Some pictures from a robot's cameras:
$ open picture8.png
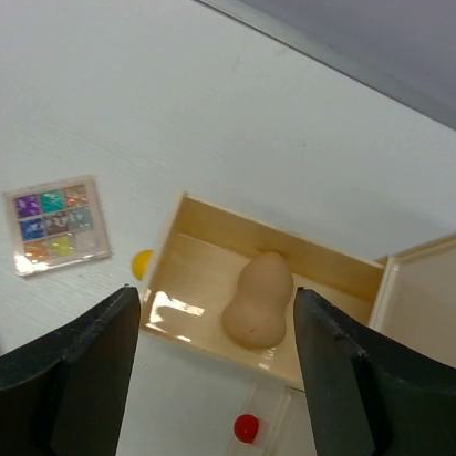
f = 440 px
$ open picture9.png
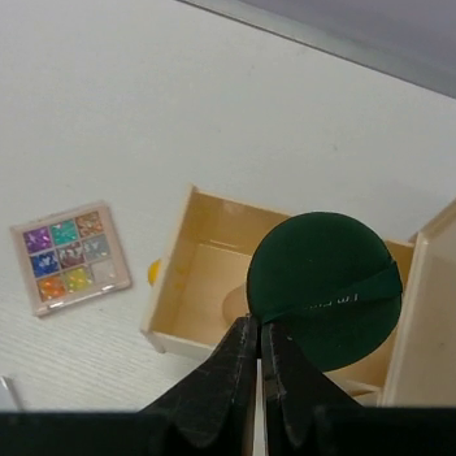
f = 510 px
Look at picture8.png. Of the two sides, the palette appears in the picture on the left.
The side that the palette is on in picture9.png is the left.
